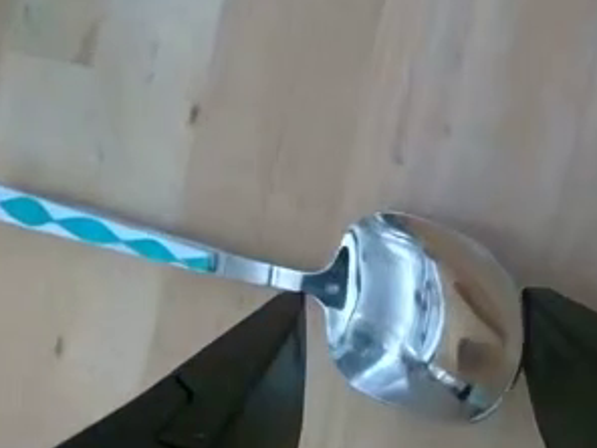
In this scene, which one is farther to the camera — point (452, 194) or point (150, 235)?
point (150, 235)

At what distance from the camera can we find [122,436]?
0.205 feet

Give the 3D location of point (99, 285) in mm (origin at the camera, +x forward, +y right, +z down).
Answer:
(194, -57, 18)

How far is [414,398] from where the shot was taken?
0.12 metres

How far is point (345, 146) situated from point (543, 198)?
1.77 inches

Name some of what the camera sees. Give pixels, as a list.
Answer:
- teal-handled metal spoon (281, 281)

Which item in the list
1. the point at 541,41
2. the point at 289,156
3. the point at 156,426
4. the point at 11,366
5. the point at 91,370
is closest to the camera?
the point at 156,426

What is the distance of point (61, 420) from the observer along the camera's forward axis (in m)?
0.20

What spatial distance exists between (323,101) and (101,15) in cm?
8.6

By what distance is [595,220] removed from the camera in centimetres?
11.2

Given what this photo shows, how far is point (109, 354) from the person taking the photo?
0.19 metres

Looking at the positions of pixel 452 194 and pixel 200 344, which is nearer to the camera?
pixel 452 194

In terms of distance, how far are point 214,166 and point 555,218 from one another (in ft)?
0.28

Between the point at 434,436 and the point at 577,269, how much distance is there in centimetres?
4.5

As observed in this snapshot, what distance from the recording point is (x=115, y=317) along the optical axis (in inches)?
7.48

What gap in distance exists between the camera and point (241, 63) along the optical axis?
16.1 cm

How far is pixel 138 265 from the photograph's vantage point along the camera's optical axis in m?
0.18

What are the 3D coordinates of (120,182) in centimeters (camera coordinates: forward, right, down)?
(18.9, -5.0, -1.2)
